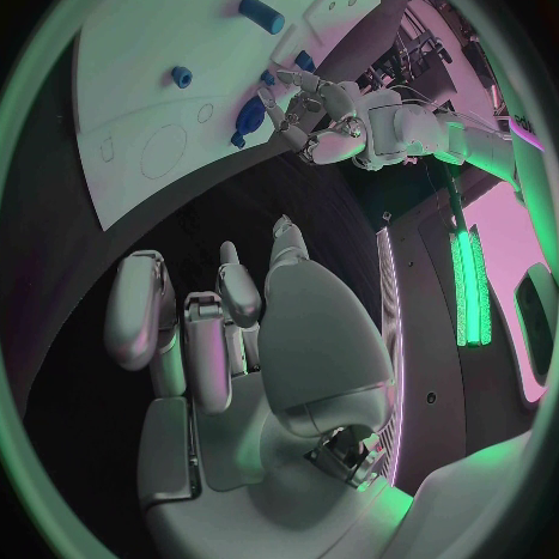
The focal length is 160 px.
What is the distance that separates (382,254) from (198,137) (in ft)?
8.738

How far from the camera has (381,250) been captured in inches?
89.20

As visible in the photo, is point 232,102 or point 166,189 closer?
point 232,102

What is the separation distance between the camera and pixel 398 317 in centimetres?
143.2

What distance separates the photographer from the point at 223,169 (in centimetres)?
31.9

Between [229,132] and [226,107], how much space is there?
0.172 ft

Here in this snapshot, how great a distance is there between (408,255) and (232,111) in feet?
7.717

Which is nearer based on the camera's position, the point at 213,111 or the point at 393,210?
the point at 213,111

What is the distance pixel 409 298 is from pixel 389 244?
3.343 ft

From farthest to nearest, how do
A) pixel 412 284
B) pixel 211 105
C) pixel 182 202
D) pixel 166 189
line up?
pixel 412 284 > pixel 182 202 > pixel 166 189 > pixel 211 105

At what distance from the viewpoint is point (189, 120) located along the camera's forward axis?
13.1 cm

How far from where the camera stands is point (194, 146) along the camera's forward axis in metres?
0.174

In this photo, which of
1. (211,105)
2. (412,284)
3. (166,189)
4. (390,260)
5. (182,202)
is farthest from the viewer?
(390,260)

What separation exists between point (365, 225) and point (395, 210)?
2.244 ft

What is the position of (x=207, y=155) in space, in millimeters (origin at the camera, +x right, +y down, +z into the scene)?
(-115, -161, 215)

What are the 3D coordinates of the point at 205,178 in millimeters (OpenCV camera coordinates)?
(-150, -164, 283)

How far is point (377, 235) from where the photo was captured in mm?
2594

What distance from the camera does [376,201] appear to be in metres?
2.364

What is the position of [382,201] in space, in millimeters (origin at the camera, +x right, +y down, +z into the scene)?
(1764, -1053, 2317)

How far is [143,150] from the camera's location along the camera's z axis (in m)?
0.106

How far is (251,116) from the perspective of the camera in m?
0.204

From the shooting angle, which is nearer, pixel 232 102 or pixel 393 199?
pixel 232 102

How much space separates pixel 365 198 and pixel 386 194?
36.1 centimetres
